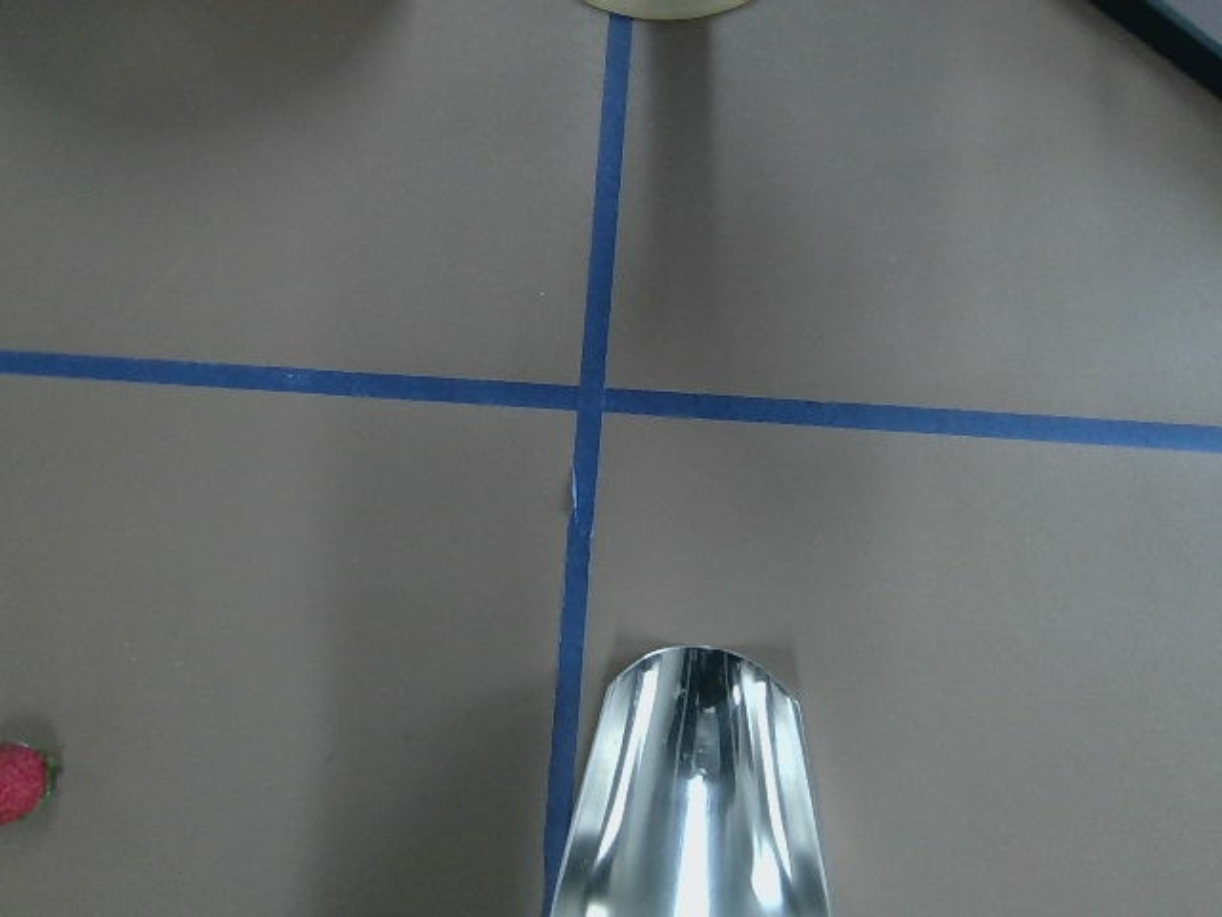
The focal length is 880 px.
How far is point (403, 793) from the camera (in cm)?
34.5
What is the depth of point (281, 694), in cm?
35.0
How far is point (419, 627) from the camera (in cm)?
34.8
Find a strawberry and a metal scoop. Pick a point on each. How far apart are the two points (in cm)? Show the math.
Strawberry: pixel (27, 772), depth ≈ 33.8 cm
Metal scoop: pixel (694, 820), depth ≈ 31.7 cm
Gap across the image ≈ 25.5 cm
Depth gap = 33.8 - 31.7 = 2.1 cm
Distance = sqrt(gap across the image^2 + depth gap^2) = sqrt(25.5^2 + 2.1^2) = 25.6 cm
